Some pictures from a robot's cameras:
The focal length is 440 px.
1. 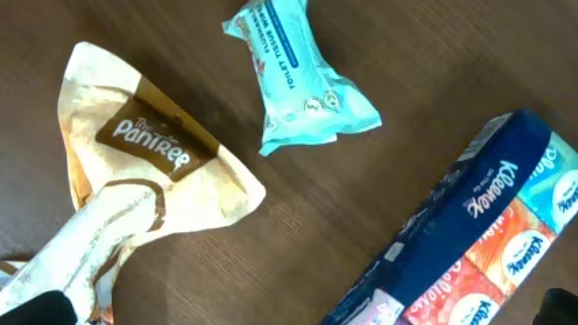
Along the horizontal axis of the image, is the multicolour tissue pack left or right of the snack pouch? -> Right.
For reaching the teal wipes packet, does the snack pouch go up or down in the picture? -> Up.
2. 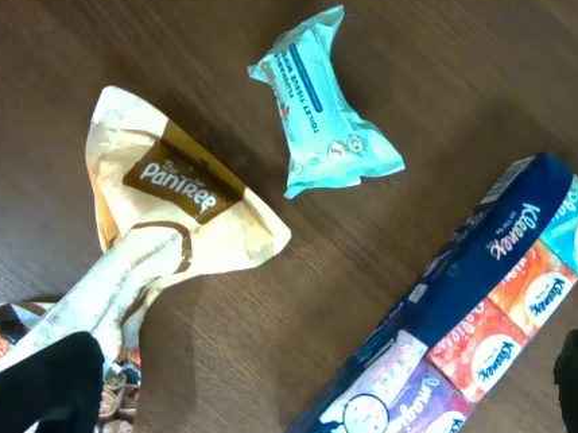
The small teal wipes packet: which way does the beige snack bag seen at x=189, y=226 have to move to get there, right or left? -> Right.
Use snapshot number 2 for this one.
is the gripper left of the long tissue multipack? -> Yes.
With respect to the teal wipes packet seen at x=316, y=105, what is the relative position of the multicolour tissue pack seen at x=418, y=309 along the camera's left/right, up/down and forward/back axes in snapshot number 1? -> Right 6.1 cm, down 12.5 cm and back 1.6 cm.
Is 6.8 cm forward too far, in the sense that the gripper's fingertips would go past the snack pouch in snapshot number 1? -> No.
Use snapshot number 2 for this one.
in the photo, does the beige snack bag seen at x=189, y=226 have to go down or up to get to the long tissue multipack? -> Down.
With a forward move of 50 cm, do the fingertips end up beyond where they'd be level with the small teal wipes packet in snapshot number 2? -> Yes.
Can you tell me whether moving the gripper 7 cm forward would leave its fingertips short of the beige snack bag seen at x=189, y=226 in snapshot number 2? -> Yes.
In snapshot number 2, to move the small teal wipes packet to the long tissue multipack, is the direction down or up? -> Down.
